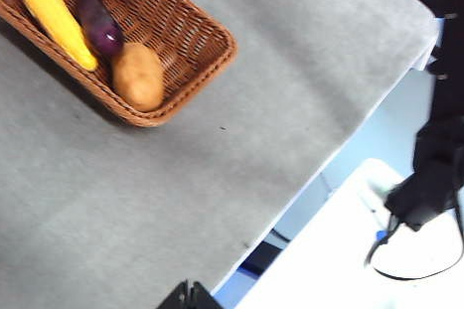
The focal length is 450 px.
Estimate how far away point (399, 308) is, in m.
0.531
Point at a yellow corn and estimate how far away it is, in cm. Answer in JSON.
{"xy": [60, 21], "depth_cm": 52.2}
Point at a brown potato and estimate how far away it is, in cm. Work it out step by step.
Location: (138, 77)
Edges: (138, 43), (138, 110)
Apparent size = 110 - 43 = 67 px
Real size ≈ 8.3 cm
Depth = focal length · real size / apparent size = 450 · 8.3 / 67 = 55.7 cm
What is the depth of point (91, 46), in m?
0.532
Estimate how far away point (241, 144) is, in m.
0.581
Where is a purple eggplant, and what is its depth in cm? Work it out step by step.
Location: (99, 23)
Edges: (84, 32), (110, 14)
Apparent size = √((110 - 84)² + (32 - 14)²) = 32 px
Real size ≈ 3.7 cm
Depth = focal length · real size / apparent size = 450 · 3.7 / 32 = 52.0 cm
